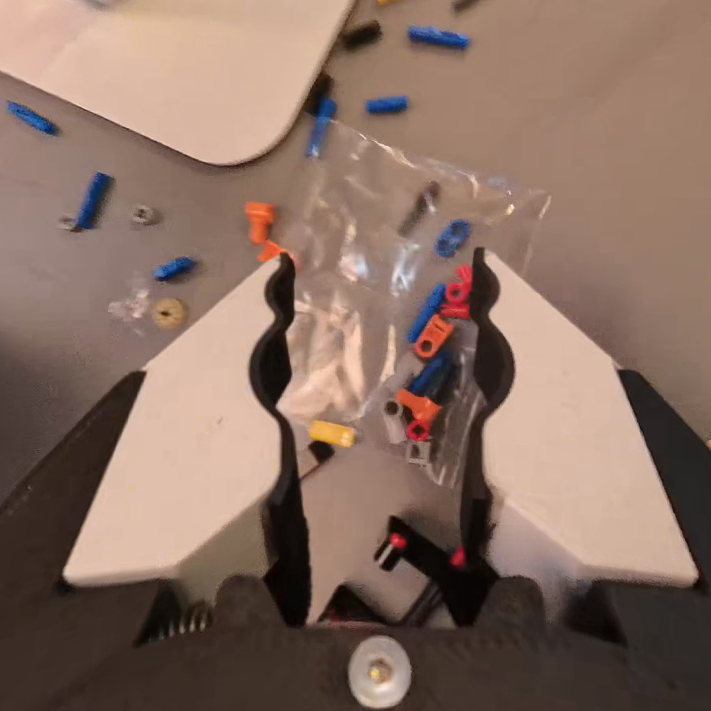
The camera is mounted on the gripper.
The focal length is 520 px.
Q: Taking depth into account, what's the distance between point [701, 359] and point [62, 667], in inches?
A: 7.5 inches.
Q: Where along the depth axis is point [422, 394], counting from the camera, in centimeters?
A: 18.8 centimeters.
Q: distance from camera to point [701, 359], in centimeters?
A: 17.2 centimeters.
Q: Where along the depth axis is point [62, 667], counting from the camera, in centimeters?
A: 5.8 centimeters.
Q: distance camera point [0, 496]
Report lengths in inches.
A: 8.9 inches.
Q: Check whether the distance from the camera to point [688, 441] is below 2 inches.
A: No.
